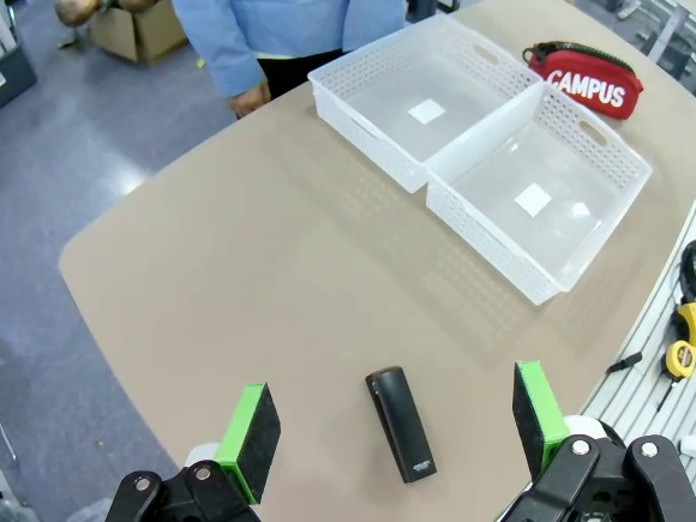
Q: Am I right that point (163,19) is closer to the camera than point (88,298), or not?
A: no
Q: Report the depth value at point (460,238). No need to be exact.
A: 0.53 metres
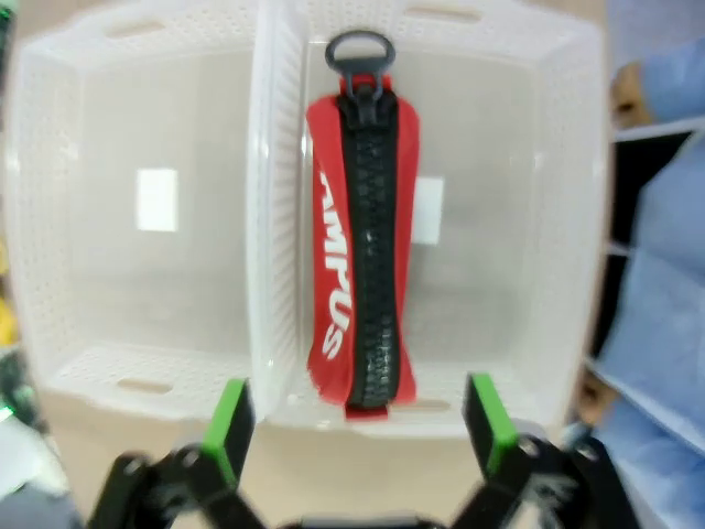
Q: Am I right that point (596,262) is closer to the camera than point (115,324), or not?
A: yes
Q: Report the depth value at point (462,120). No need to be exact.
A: 0.28 metres
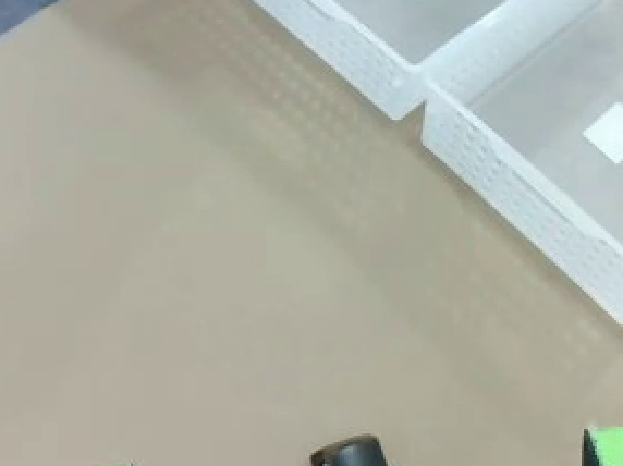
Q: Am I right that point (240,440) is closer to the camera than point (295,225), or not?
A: yes
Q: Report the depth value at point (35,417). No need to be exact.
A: 0.45 metres
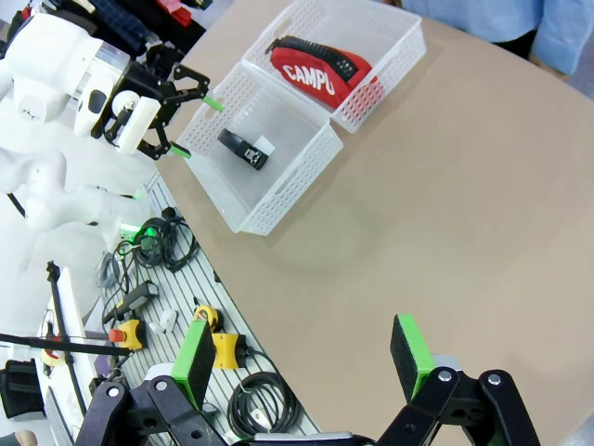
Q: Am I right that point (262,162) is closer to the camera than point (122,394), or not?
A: no
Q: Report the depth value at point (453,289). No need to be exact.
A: 0.37 metres
